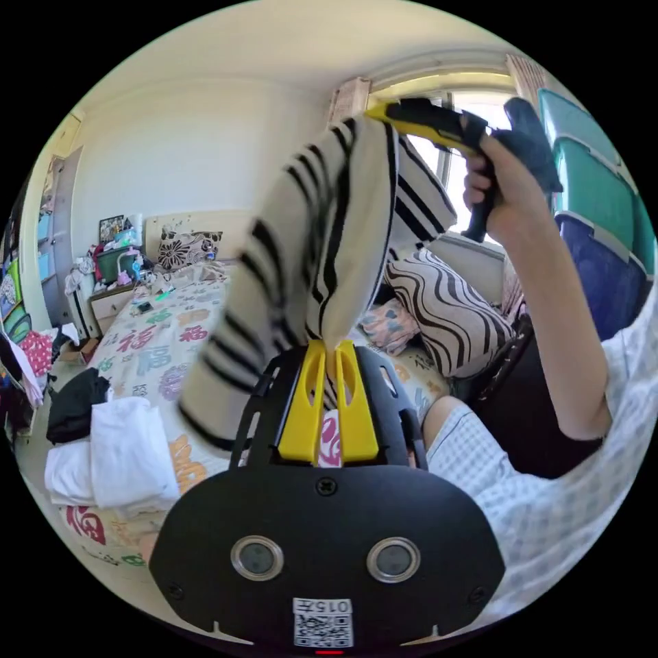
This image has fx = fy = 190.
Who's closer to the camera, the surface at (188, 226) or the surface at (439, 320)?
the surface at (439, 320)
Who's closer to the camera, the surface at (445, 307) or the surface at (475, 352)?
the surface at (475, 352)
Who's closer to the camera, the surface at (163, 326) or the surface at (428, 412)?
the surface at (428, 412)
Checking: how far is the surface at (297, 440) from my camera right now?
6.4 centimetres
